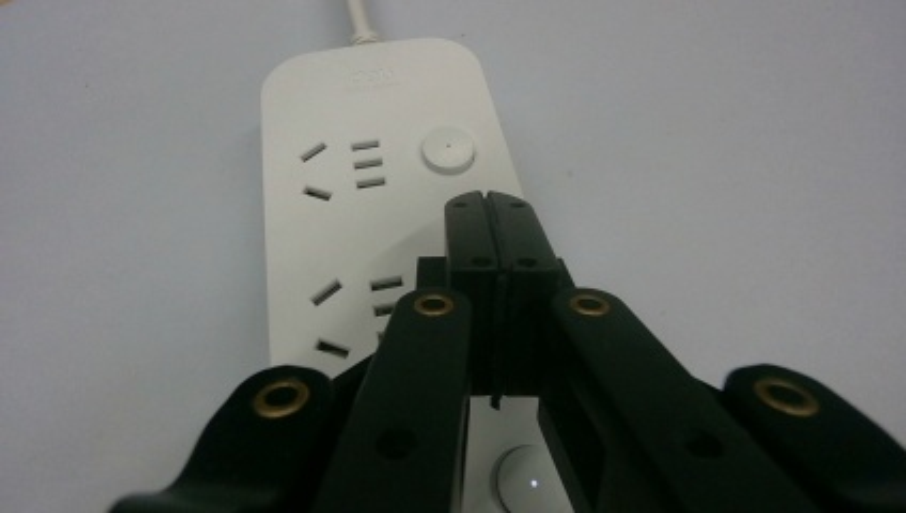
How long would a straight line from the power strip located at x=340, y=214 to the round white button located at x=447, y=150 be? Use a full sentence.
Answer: Going straight from the power strip located at x=340, y=214 to the round white button located at x=447, y=150 covers 34 mm.
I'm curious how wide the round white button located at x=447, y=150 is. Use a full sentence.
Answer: The round white button located at x=447, y=150 has a width of 15 mm.
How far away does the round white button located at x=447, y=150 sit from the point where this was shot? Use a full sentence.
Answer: The z-distance from the camera to the round white button located at x=447, y=150 is 126 mm.
